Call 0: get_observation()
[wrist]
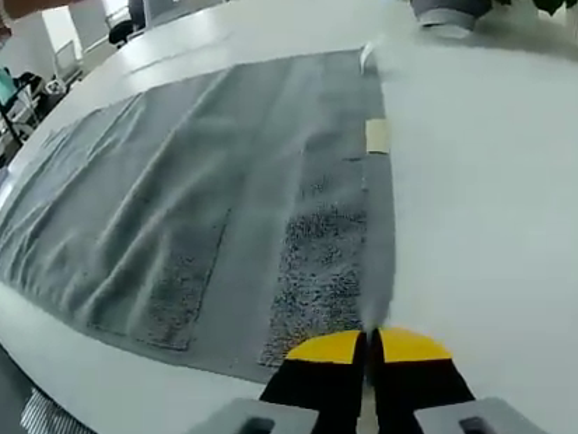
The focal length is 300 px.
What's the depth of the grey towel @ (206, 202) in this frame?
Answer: 20.0 centimetres
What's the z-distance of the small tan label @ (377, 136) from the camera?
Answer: 19.9 centimetres
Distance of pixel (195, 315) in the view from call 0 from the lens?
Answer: 15.0 centimetres
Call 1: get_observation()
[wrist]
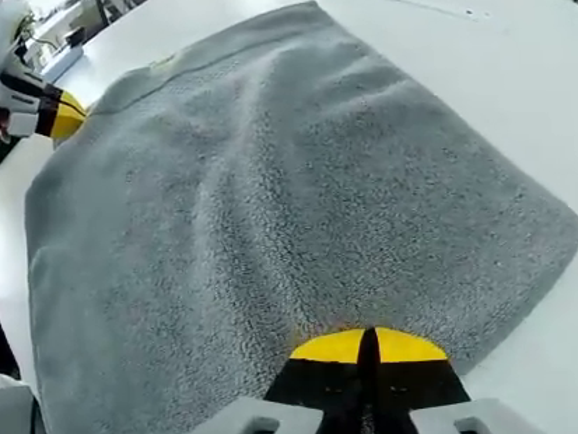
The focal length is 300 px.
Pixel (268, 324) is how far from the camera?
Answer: 11.9 centimetres
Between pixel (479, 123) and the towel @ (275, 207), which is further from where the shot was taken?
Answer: pixel (479, 123)
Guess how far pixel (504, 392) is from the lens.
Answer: 9.0 centimetres
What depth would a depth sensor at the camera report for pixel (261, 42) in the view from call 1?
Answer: 25.2 centimetres
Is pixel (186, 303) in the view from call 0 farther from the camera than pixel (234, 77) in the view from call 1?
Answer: no
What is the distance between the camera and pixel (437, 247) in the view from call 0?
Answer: 13.6 centimetres
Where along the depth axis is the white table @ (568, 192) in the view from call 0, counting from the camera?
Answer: 12.5 centimetres
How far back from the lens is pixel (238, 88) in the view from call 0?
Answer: 30.3 centimetres
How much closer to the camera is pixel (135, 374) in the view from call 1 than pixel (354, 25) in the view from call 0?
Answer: 26.0 centimetres
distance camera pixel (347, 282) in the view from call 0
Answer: 13.9 centimetres
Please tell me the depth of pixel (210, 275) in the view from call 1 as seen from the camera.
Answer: 13.4 centimetres
